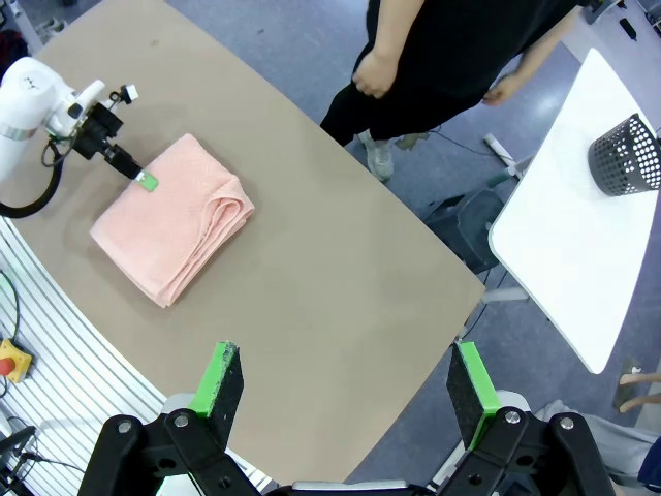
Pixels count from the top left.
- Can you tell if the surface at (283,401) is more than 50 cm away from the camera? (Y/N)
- Y
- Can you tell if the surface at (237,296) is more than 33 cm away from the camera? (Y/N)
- Y
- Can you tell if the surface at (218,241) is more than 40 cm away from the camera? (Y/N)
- Y
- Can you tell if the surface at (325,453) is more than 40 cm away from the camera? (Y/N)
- Y
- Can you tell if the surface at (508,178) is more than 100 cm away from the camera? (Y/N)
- Y
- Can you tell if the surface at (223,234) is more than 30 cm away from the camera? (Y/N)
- Y
